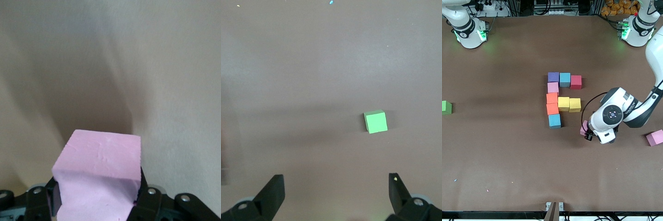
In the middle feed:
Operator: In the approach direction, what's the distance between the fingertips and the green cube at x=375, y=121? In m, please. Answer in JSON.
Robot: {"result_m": 0.392}
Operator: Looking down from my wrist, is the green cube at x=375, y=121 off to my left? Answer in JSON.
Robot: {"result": false}
